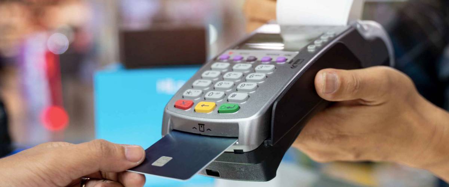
Quick one: depth of the credit card seen at <182, 155>?
Options: 0.675 m | 0.379 m
0.379 m
